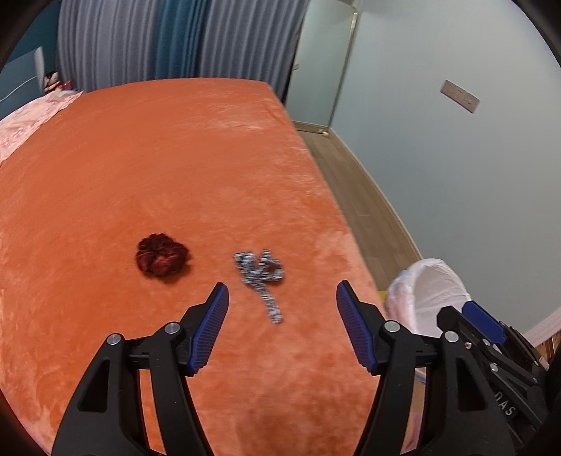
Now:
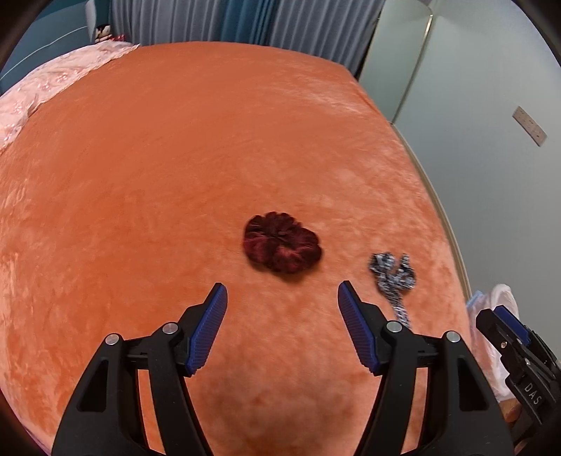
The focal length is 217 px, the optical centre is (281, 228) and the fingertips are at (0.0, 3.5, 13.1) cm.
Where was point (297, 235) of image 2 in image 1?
[169, 248]
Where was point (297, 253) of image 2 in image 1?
[167, 261]
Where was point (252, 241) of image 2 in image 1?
[138, 257]
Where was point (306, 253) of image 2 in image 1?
[172, 260]
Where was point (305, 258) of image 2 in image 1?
[172, 264]
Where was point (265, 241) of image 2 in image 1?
[146, 255]
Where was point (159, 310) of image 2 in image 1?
[89, 311]
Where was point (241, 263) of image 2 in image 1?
[137, 274]
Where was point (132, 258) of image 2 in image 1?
[74, 279]
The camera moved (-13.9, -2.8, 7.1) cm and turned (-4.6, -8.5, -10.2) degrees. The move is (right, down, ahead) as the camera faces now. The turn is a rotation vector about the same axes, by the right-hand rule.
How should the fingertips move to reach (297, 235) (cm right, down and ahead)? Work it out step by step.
Same point in image 1: (169, 248)
Lens distortion: too large to triangulate
Depth by eye ≈ 23.4 cm
Right of the camera = (x - centre x) · depth / focal length = (297 - 281) · 23.4 / 217 = 1.7 cm
Down from the camera = (y - centre y) · depth / focal length = (235 - 228) · 23.4 / 217 = 0.8 cm
From the fingertips = (right, down, depth) - fingertips = (1.7, 0.8, 23.4) - (0.0, 3.5, 13.1) = (1.7, -2.7, 10.3) cm
Is that point where the fingertips would close? no
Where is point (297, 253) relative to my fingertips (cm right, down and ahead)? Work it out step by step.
Same point in image 1: (167, 261)
Lens distortion: too large to triangulate
Depth by eye ≈ 22.0 cm
Right of the camera = (x - centre x) · depth / focal length = (297 - 281) · 22.0 / 217 = 1.6 cm
Down from the camera = (y - centre y) · depth / focal length = (253 - 228) · 22.0 / 217 = 2.5 cm
From the fingertips = (right, down, depth) - fingertips = (1.6, 2.5, 22.0) - (0.0, 3.5, 13.1) = (1.6, -1.0, 8.9) cm
Is that point where the fingertips would close? no
